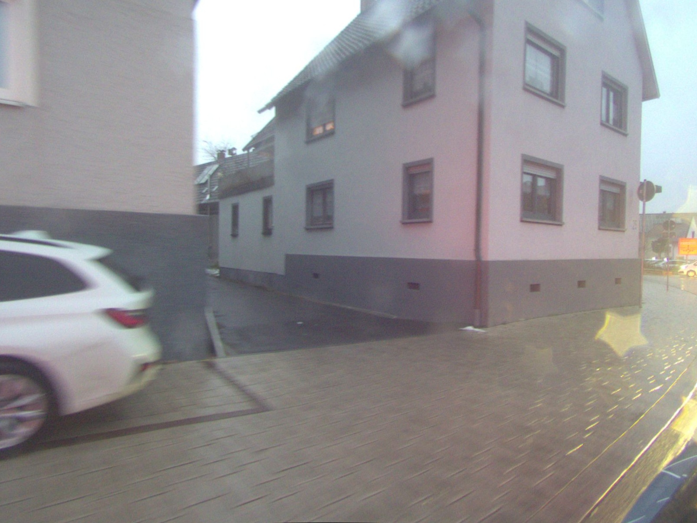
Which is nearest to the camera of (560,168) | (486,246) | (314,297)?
(486,246)

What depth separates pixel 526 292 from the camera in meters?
9.59

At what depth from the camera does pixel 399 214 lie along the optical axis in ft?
35.7

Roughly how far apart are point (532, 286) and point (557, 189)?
8.53ft

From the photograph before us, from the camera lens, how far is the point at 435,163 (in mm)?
9955

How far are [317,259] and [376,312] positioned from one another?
3.24m

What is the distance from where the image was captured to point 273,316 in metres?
9.51

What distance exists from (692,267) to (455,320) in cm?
5044

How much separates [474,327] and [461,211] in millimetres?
2466

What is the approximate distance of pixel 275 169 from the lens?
52.8 ft

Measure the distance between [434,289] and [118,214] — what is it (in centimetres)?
687

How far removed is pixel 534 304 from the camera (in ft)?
32.2

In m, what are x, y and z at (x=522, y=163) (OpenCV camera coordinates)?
(3.75, -2.04, 9.50)

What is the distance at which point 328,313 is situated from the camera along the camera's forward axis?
10.3 meters

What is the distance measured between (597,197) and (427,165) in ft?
16.8

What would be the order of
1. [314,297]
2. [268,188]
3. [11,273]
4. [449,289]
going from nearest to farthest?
[11,273], [449,289], [314,297], [268,188]

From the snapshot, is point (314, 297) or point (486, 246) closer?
point (486, 246)

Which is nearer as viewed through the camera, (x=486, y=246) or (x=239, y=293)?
(x=486, y=246)

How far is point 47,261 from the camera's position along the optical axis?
3.02m

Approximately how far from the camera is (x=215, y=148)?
548 centimetres

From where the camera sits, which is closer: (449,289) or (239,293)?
(449,289)

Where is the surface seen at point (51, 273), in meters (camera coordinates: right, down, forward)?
(-2.15, 0.08, 3.03)

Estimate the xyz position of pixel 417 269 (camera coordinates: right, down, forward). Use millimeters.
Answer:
(1635, 178, 10300)
